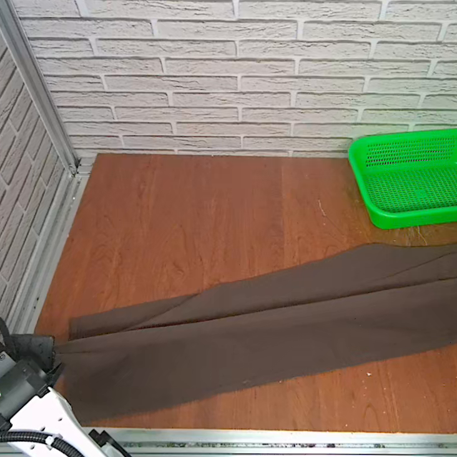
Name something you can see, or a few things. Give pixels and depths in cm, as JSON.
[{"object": "green plastic basket", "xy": [402, 178], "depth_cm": 121.6}]
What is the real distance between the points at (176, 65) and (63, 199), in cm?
48.1
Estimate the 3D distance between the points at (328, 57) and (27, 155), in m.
0.737
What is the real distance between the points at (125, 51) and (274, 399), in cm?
81.2
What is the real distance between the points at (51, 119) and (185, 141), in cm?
33.5
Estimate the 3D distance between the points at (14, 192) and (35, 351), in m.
0.461
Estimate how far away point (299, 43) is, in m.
1.022
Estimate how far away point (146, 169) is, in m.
1.217
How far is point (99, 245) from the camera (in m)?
1.055
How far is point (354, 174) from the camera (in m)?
1.103
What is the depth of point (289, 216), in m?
1.130
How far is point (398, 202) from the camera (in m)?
1.163
